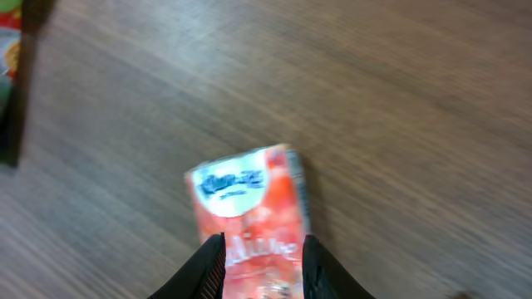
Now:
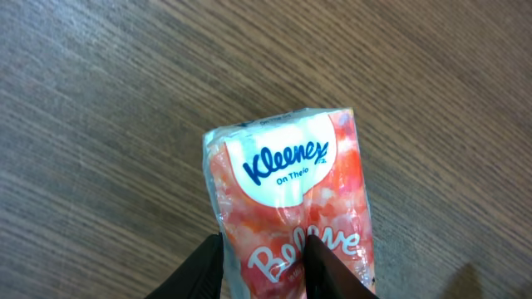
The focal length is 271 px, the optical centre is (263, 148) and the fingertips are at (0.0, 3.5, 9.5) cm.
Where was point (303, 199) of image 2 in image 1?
[244, 213]
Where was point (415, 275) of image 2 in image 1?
[394, 294]
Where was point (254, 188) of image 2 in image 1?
[205, 201]
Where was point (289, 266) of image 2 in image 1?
[235, 265]
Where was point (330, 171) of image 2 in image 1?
[264, 192]
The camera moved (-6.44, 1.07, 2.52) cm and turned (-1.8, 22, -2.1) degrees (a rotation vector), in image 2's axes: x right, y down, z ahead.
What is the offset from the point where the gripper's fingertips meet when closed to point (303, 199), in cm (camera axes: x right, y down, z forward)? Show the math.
Same point in image 1: (244, 213)
Lens distortion: small
With the camera's turn undone = (244, 213) rotated by (1.8, -22, 2.1) degrees = (129, 208)
Parallax in x = 129 − 303 = -174 px
Pixels from centre = 129 − 263 = -134 px
Depth = (focal length × move right − pixels from centre × move ahead) ÷ parallax = (271 × (-6.44) − (-134) × 2.52) ÷ (-174) = (-1745.24 − (-337.68)) ÷ (-174) = -1407.56 ÷ (-174) = 8.1 cm
Right of the camera = (x − centre x) × depth ÷ focal length = (303 − 263) × 8.1 ÷ 271 = 1.2 cm
Down from the camera = (y − centre y) × depth ÷ focal length = (199 − 148) × 8.1 ÷ 271 = 1.5 cm
Offset = (right, down, depth) − fingertips = (1.2, 1.5, 8.1) − (0.0, 3.5, 9.5) = (1.2, -2.0, -1.4) cm
Between the fingers? no
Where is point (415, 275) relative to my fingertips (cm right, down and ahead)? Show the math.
Same point in image 1: (394, 294)
Lens distortion: small
With the camera's turn undone = (394, 294) rotated by (1.8, -22, 2.1) degrees = (275, 273)
Parallax in x = 275 − 415 = -140 px
Pixels from centre = 275 − 263 = 12 px
Depth = (focal length × move right − pixels from centre × move ahead) ÷ parallax = (271 × (-6.44) − 12 × 2.52) ÷ (-140) = (-1745.24 − 30.24) ÷ (-140) = -1775.48 ÷ (-140) = 12.7 cm
Right of the camera = (x − centre x) × depth ÷ focal length = (415 − 263) × 12.7 ÷ 271 = 7.1 cm
Down from the camera = (y − centre y) × depth ÷ focal length = (275 − 148) × 12.7 ÷ 271 = 6.0 cm
Offset = (right, down, depth) − fingertips = (7.1, 6.0, 12.7) − (0.0, 3.5, 9.5) = (7.1, 2.5, 3.2) cm
Between the fingers? no
